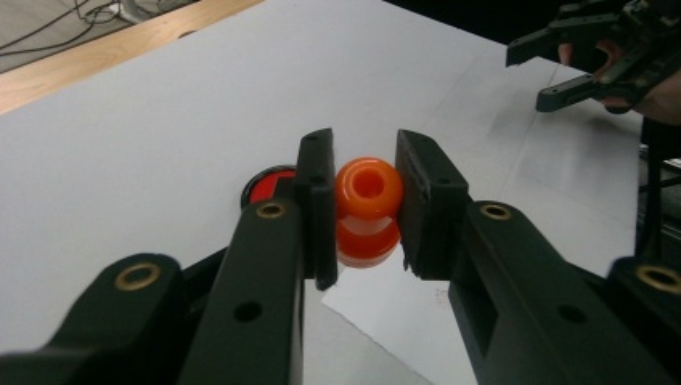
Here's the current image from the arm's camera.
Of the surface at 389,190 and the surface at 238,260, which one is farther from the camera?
The surface at 389,190
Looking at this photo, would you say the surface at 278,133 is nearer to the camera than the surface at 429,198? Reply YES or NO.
NO
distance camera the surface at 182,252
Roughly 0.231 m
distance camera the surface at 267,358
Roughly 0.045 m
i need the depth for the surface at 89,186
Roughly 0.257 m
